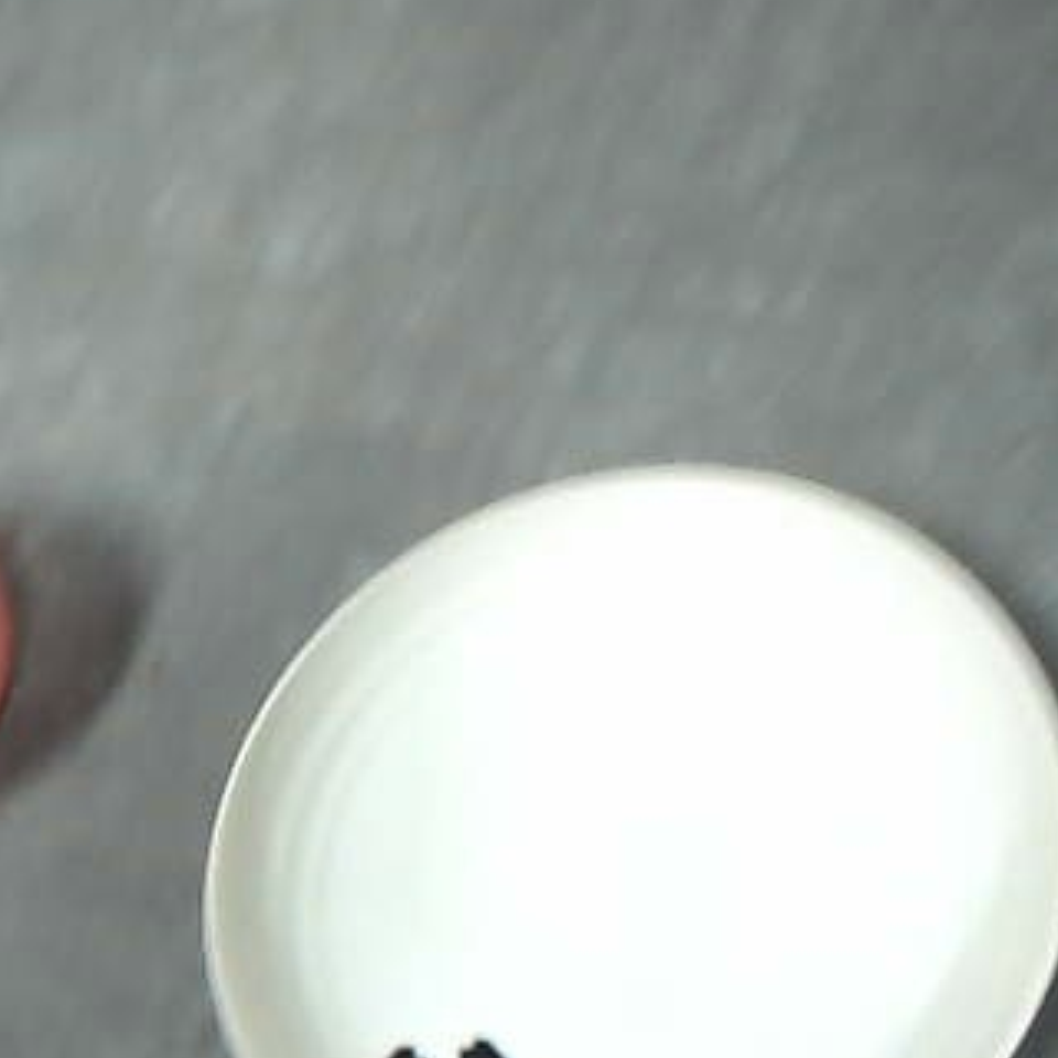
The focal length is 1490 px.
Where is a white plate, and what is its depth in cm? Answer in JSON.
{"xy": [669, 788], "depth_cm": 36.7}
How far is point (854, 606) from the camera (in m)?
0.36
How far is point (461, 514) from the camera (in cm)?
43.5
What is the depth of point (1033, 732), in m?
0.32
